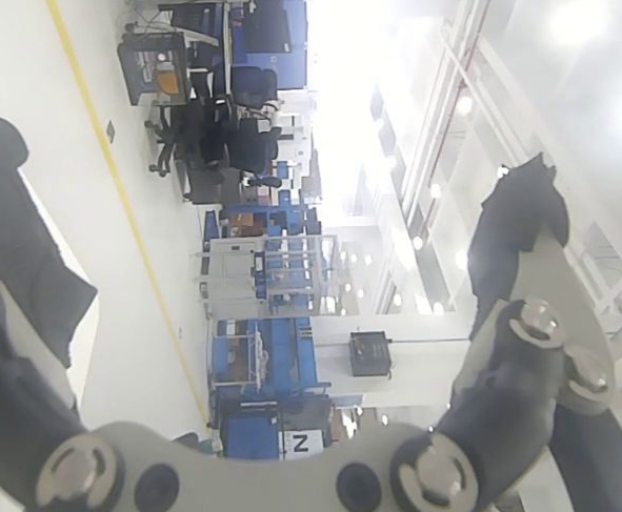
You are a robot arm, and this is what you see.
Prompt: Need the camera-distance difference: the spot at <263, 396> minus the spot at <149, 198>.
Response: 2.79 metres.

Prompt: what depth is the spot at <134, 60> at
Response: 2.79 metres.

Prompt: Measure the straight-line distance from the spot at <256, 120> to the spot at <263, 396>.
Response: 3.65 metres.

Prompt: Would the spot at <256, 120> be more than 1.9 metres from the camera in this shot?
Response: Yes.

Prompt: What's the 3D distance the spot at <246, 403> to the spot at <352, 111>?
Response: 3.98 metres.

Prompt: How far away does the spot at <352, 111> sit from the point where this was shot?
Response: 6.19 metres.

